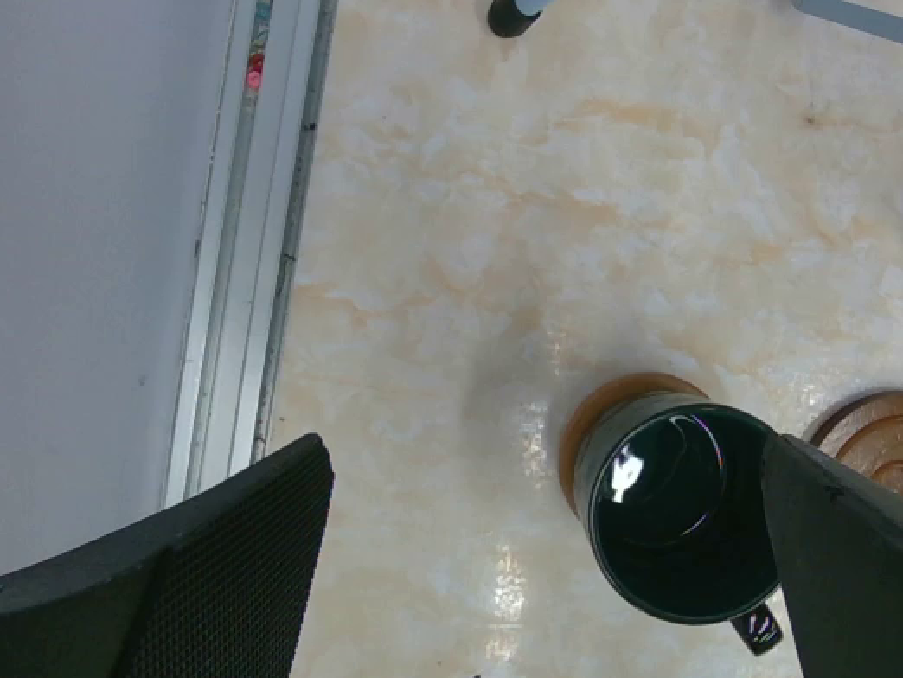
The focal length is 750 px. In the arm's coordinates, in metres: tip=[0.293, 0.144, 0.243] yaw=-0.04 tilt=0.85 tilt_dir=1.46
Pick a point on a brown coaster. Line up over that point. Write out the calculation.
Brown coaster: pixel (902, 436)
Spot straight below the gripper: (509, 387)
Error right in the image ≈ 0.203 m
Error up in the image ≈ -0.025 m
Image right, in the arm's axes = (cos(yaw), sin(yaw)) = (cos(-0.04), sin(-0.04)) = (0.999, -0.040)
Image up, in the arm's axes = (-sin(yaw), cos(yaw)) = (0.040, 0.999)
Move = error right × image right + error up × image up = 0.203 × (0.999, -0.040) + (-0.025) × (0.040, 0.999) = (0.202, -0.033) m
Goal = tip + move = (0.293, 0.144) + (0.202, -0.033) = (0.495, 0.111) m
Length of the move = √(0.202² + (-0.033)²) = 0.205 m
Lined up before moving (within 0.02 m)? 0.205 ≥ 0.02, so no
